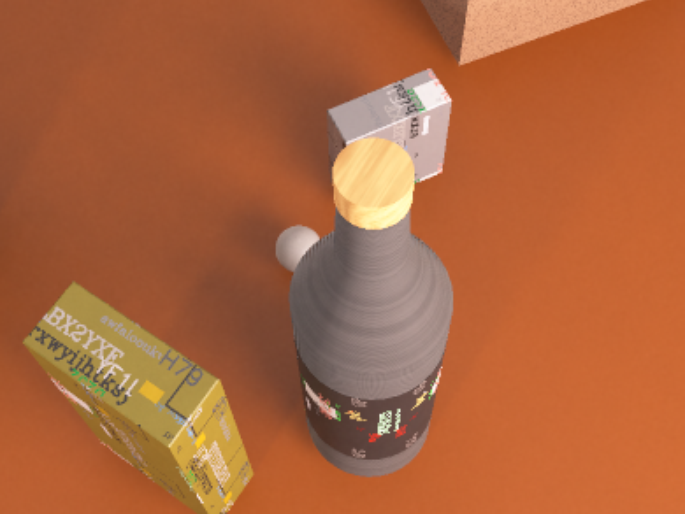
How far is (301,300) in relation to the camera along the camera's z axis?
468 mm

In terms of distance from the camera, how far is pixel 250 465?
61.4 centimetres

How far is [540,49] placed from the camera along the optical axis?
0.768 meters

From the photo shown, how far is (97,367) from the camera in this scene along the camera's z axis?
1.563ft

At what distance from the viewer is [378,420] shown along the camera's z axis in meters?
0.529

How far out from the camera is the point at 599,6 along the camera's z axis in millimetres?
768

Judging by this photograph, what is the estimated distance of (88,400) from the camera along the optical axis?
50.6 cm

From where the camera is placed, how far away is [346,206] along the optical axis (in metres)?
0.378
